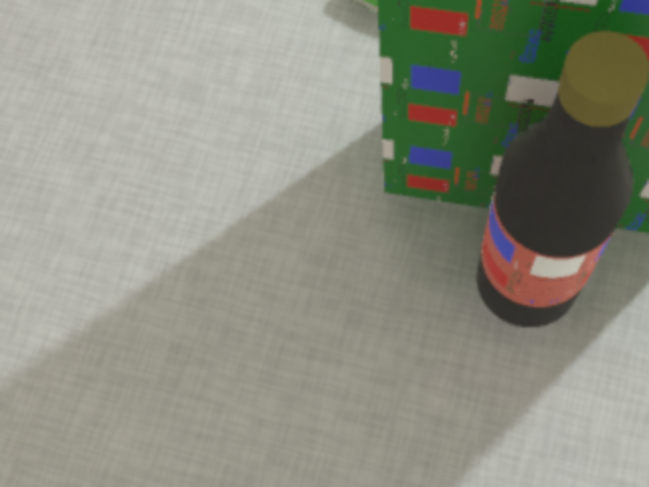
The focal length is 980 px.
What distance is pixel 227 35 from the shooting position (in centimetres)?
64.0

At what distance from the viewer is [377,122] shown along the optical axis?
60.9cm

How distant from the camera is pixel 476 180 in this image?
1.804 feet

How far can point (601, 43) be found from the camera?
0.354m

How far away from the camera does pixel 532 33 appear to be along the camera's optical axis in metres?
0.409

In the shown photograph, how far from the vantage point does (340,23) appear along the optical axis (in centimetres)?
63.7

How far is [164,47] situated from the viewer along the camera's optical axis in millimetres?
640

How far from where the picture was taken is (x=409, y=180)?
0.568 m

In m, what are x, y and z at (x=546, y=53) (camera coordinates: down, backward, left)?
(-0.082, -0.420, -0.096)

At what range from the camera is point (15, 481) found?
54.4cm

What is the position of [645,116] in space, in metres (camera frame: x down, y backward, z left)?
(-0.059, -0.450, -0.149)
